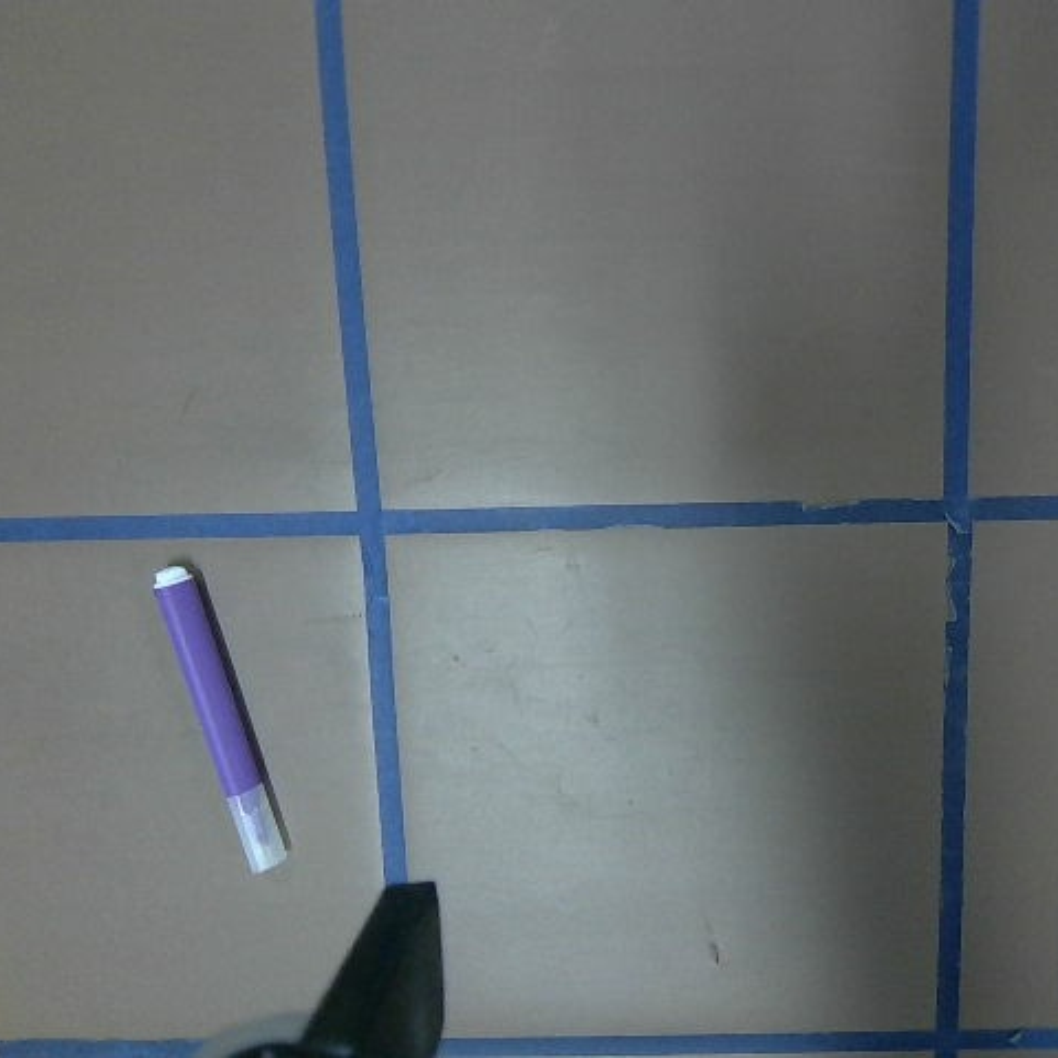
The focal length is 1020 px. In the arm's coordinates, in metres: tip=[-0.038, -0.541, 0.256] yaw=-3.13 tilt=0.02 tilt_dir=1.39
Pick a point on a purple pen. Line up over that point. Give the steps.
Purple pen: at (179, 596)
Going straight down, the gripper lands at: (704, 587)
Error right in the image: about -0.213 m
Error up in the image: about 0.003 m
Image right, in the arm's axes = (cos(yaw), sin(yaw)) = (cos(-3.13), sin(-3.13)) = (-1.000, -0.012)
Image up, in the arm's axes = (-sin(yaw), cos(yaw)) = (0.012, -1.000)
Move = error right * image right + error up * image up = -0.213 * (-1.000, -0.012) + 0.003 * (0.012, -1.000) = (0.213, 0.000) m
Target = tip + move = (-0.038, -0.541) + (0.213, 0.000) = (0.175, -0.541) m
Length of the move = sqrt(0.213^2 + 0.000^2) = 0.213 m
Lined up before moving (within 0.02 m)? 0.213 >= 0.02, so no
